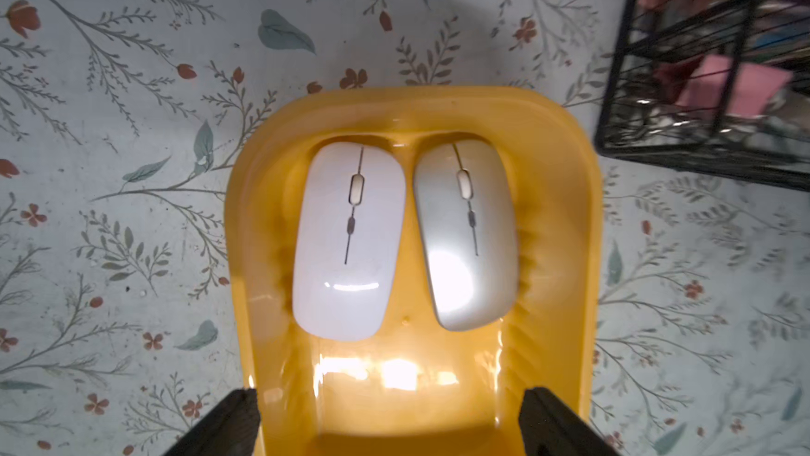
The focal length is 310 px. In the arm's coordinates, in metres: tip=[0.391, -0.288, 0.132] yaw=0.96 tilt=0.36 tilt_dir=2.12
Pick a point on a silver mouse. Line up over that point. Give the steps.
Silver mouse: at (461, 186)
Going straight down, the gripper lands at: (366, 318)
Error right in the image ≈ 0.050 m
Error up in the image ≈ 0.061 m
Image right, in the arm's axes = (cos(yaw), sin(yaw)) = (cos(0.96), sin(0.96)) = (0.574, 0.819)
Image up, in the arm's axes = (-sin(yaw), cos(yaw)) = (-0.819, 0.574)
Move = error right * image right + error up * image up = 0.050 * (0.574, 0.819) + 0.061 * (-0.819, 0.574) = (-0.021, 0.076) m
Target = tip + move = (0.391, -0.288) + (-0.021, 0.076) = (0.370, -0.212) m
Length of the move = sqrt((-0.021)^2 + 0.076^2) = 0.079 m
Already lined up (within 0.02 m)? 0.079 >= 0.02, so no
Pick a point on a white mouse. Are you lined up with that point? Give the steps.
White mouse: at (353, 201)
Going straight down, the gripper lands at: (366, 318)
Error right in the image ≈ -0.005 m
Error up in the image ≈ 0.055 m
Image right, in the arm's axes = (cos(yaw), sin(yaw)) = (cos(0.96), sin(0.96)) = (0.574, 0.819)
Image up, in the arm's axes = (-sin(yaw), cos(yaw)) = (-0.819, 0.574)
Move = error right * image right + error up * image up = -0.005 * (0.574, 0.819) + 0.055 * (-0.819, 0.574) = (-0.048, 0.027) m
Target = tip + move = (0.391, -0.288) + (-0.048, 0.027) = (0.343, -0.261) m
Length of the move = sqrt((-0.048)^2 + 0.027^2) = 0.055 m
Lined up (within 0.02 m)? 0.055 >= 0.02, so no
